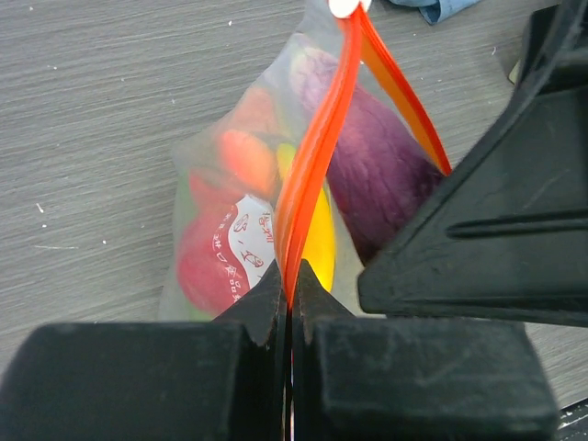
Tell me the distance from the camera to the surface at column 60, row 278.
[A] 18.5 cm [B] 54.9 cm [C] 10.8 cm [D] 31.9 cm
[D] 31.9 cm

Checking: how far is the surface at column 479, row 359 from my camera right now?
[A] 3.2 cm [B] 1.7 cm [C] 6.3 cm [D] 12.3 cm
[A] 3.2 cm

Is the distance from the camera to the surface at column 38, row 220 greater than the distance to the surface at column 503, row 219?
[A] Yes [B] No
[A] Yes

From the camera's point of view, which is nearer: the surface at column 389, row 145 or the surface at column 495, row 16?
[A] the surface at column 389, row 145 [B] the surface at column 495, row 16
[A] the surface at column 389, row 145

